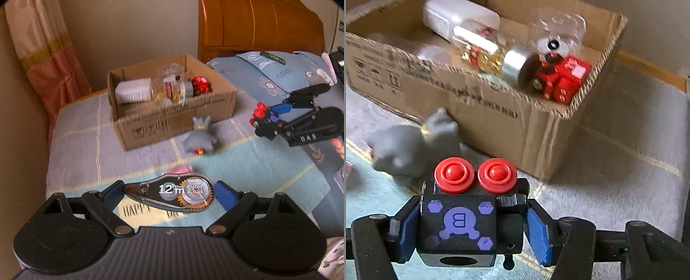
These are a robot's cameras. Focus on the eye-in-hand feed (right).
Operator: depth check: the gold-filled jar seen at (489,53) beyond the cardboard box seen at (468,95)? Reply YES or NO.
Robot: YES
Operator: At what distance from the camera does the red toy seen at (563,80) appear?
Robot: ~11.9 inches
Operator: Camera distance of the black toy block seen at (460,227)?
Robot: ~4.7 inches
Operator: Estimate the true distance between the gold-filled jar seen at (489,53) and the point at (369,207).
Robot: ~7.4 inches
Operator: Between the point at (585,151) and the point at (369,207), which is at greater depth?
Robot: the point at (585,151)
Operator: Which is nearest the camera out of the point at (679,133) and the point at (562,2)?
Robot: the point at (679,133)
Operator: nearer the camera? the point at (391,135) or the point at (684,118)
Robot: the point at (391,135)
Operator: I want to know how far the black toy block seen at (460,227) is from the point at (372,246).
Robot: ~1.9 inches
